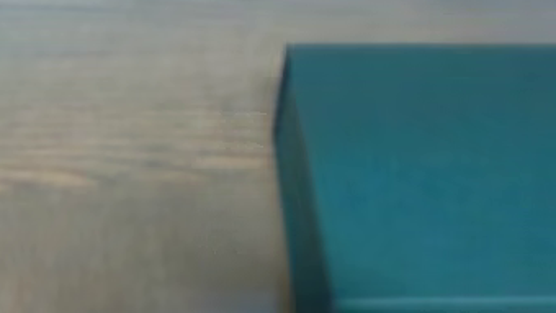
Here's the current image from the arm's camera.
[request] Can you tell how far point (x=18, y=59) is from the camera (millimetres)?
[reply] 428
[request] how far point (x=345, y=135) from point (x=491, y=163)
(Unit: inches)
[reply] 2.9
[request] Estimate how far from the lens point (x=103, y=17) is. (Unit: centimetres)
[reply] 48.1
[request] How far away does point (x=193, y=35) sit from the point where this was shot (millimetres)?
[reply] 476
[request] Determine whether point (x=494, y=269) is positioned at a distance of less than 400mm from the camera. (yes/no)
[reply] yes
